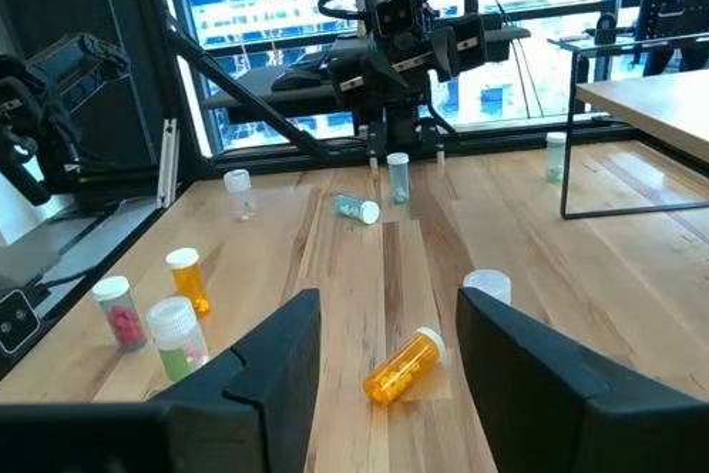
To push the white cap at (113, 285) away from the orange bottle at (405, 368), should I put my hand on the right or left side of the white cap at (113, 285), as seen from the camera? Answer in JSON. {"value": "right"}
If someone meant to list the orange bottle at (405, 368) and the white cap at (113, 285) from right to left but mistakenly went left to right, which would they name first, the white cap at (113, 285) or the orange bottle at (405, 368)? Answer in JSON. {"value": "the white cap"}
